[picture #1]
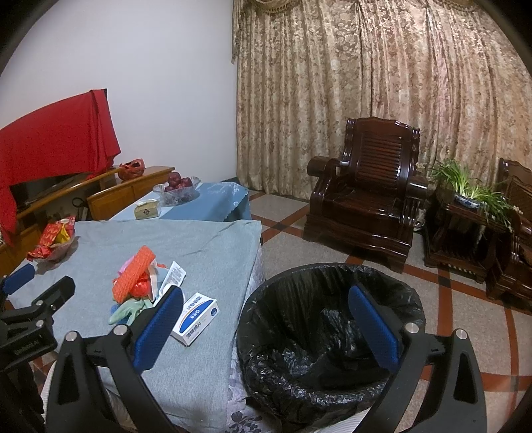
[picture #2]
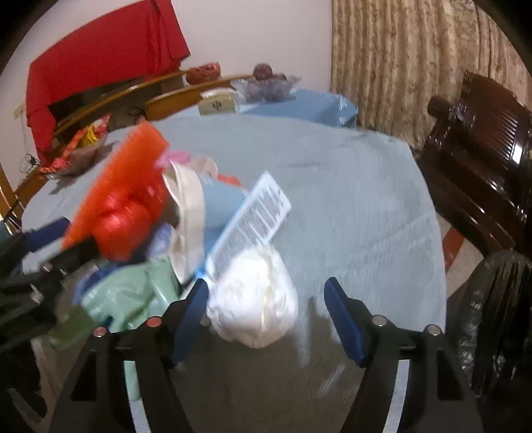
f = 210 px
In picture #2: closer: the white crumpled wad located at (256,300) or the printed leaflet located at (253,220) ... The white crumpled wad.
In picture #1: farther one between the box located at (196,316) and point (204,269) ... Point (204,269).
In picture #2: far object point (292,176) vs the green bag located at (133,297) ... Point (292,176).
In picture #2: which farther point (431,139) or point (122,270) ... Point (431,139).
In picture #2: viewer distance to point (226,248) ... 14.3 centimetres.
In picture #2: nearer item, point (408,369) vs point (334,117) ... Point (408,369).
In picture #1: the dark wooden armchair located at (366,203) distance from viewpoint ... 130.8 centimetres.
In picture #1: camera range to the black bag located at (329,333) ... 42.7 centimetres.
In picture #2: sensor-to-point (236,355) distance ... 12.0 centimetres.
